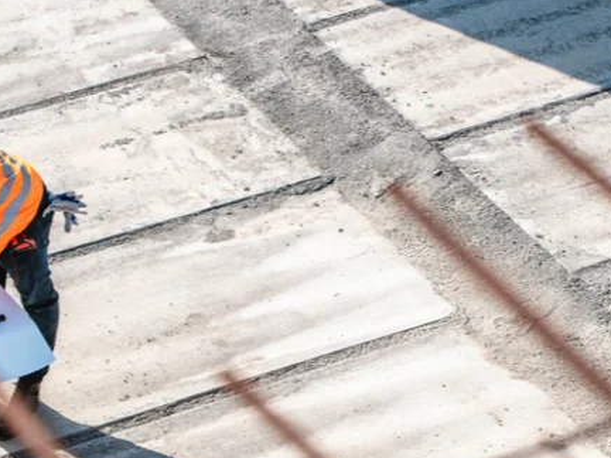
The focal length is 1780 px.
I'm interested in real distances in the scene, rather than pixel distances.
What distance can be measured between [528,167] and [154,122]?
186cm

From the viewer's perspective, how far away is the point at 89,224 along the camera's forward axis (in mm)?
8310

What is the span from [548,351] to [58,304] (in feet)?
6.83

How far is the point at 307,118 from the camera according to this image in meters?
8.95

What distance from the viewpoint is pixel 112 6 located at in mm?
9705

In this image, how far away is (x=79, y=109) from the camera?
8.97 meters

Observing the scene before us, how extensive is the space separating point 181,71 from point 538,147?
6.20ft

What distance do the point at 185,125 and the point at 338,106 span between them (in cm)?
78

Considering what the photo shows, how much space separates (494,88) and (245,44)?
134 centimetres

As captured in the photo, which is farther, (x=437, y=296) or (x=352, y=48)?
(x=352, y=48)

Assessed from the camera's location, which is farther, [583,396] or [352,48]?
[352,48]

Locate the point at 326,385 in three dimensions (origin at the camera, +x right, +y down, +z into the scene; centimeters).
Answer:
(8, 65, 747)

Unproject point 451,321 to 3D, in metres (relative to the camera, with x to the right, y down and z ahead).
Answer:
(0.63, 0.40, 7.80)

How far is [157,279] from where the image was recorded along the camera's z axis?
8.01 meters

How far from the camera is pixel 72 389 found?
7457 millimetres

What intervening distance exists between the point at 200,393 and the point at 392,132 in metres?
2.01

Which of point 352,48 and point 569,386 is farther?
point 352,48

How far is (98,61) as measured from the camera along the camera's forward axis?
9.30 m

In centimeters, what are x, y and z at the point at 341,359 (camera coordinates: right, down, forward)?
(15, 56, 759)

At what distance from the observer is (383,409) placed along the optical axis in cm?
736

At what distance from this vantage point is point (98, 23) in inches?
377
